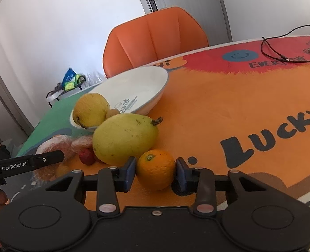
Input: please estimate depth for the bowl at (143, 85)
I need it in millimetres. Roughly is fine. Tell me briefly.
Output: Approximately 338 millimetres.
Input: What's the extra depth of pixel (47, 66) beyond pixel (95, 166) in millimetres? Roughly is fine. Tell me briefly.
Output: Around 1603 millimetres deeper.
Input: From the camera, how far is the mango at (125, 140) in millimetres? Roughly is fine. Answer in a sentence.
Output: I'd say 169 millimetres.
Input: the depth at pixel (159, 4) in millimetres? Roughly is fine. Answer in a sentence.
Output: I'd say 1417 millimetres.
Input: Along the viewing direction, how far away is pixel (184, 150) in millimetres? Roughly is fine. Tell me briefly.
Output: Close to 192 millimetres.
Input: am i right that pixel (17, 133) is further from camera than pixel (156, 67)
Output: yes
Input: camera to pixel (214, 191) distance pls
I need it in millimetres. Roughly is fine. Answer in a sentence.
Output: Its depth is about 69 millimetres.
